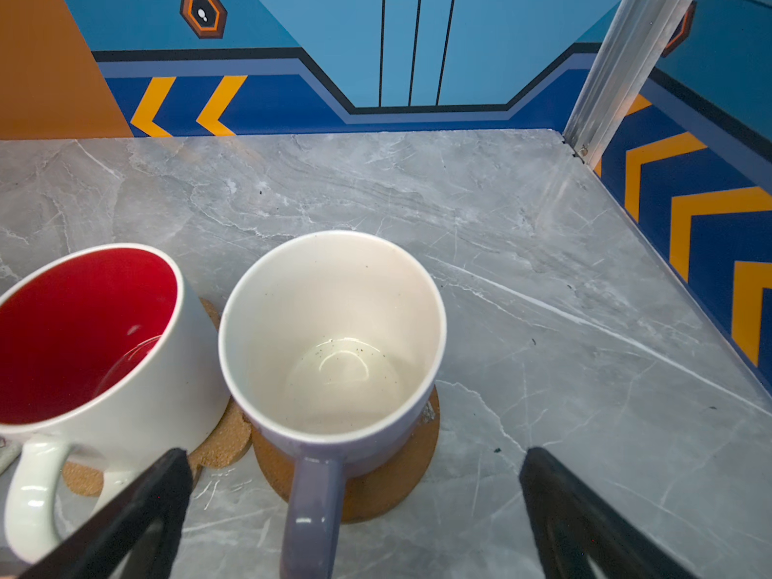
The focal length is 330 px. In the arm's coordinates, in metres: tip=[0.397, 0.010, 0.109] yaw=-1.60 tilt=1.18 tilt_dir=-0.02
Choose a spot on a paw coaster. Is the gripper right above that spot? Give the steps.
Paw coaster: at (228, 439)
Going straight down, the gripper lands at: (358, 513)
Gap right in the picture ~ -0.074 m
Gap up in the picture ~ 0.035 m
Picture right, in the arm's axes = (cos(yaw), sin(yaw)) = (cos(-1.60), sin(-1.60)) = (-0.029, -1.000)
Picture up, in the arm's axes = (-sin(yaw), cos(yaw)) = (1.000, -0.029)
Move = gap right * picture right + gap up * picture up = -0.074 * (-0.029, -1.000) + 0.035 * (1.000, -0.029) = (0.037, 0.073) m
Target = tip + move = (0.397, 0.010) + (0.037, 0.073) = (0.434, 0.083) m
Distance to move = sqrt(0.037**2 + 0.073**2) = 0.082 m
Lined up (within 0.02 m)? 0.082 >= 0.02, so no
